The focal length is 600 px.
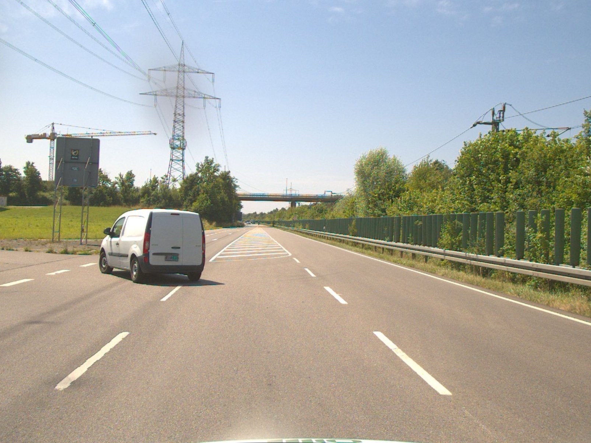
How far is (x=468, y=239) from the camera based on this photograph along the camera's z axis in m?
19.6

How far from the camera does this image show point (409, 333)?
27.9ft

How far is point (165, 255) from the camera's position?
14233mm

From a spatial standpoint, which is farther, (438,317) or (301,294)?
(301,294)

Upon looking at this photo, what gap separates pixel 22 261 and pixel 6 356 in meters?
14.4

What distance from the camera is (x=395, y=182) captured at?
46236 millimetres

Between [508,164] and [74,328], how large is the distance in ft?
61.8

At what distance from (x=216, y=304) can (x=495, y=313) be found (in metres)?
5.04

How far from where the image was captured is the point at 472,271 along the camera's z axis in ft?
60.5

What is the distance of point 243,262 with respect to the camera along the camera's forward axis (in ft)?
74.0

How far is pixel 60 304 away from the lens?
35.4 feet

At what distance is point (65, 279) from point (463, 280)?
10806mm

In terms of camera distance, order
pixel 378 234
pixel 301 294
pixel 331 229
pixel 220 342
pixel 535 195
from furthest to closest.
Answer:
pixel 331 229, pixel 378 234, pixel 535 195, pixel 301 294, pixel 220 342

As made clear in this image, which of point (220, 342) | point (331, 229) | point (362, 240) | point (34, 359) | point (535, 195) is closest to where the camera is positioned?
point (34, 359)

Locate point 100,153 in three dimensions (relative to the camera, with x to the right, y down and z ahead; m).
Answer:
(-10.52, -3.48, 31.96)

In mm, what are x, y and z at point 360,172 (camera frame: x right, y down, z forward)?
(5273, -3777, 48515)

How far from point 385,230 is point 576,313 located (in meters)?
20.7

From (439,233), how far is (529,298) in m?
9.34

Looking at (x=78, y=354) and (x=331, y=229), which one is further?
(x=331, y=229)

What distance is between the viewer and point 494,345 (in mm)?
7774

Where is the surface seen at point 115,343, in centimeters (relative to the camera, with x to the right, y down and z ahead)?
(-225, 145, 741)

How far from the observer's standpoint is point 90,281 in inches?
586
